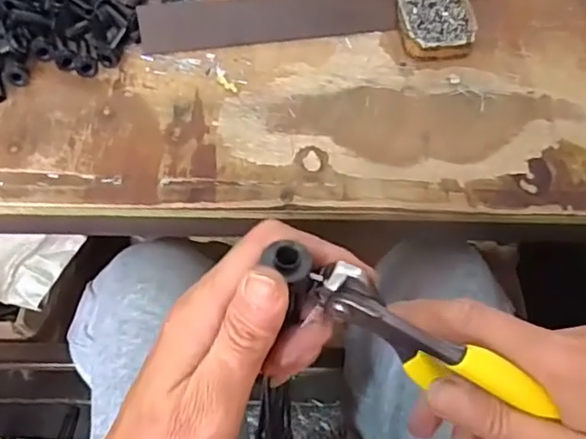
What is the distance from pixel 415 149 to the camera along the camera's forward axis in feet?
1.48

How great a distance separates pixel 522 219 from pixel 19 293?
0.72 m

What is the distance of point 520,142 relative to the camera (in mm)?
454

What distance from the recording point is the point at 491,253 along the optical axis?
3.736ft

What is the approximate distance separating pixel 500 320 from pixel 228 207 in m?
0.25

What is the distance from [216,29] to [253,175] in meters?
0.14

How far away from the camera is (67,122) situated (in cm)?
46.1

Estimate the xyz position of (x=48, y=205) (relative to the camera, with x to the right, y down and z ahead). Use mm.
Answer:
(-179, -10, 433)

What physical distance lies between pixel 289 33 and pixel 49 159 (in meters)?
0.22

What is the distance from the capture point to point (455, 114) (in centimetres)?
46.6

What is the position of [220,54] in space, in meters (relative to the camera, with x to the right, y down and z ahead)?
(-0.061, -0.139, 0.492)

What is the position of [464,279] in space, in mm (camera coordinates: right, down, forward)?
(145, 51, 493)

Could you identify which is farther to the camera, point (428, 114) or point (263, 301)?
point (428, 114)

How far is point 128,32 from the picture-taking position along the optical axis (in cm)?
49.0

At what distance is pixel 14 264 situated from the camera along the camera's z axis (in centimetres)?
84.8

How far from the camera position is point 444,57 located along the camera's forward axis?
1.589ft

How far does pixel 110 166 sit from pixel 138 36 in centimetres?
12.0

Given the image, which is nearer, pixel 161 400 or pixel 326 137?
pixel 161 400

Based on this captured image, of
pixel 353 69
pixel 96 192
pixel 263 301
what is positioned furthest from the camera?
pixel 353 69

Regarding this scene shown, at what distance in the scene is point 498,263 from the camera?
1.13 m

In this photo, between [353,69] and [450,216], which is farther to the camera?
[353,69]

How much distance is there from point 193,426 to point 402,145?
0.30 metres

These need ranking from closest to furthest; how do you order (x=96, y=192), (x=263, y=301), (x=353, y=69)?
1. (x=263, y=301)
2. (x=96, y=192)
3. (x=353, y=69)
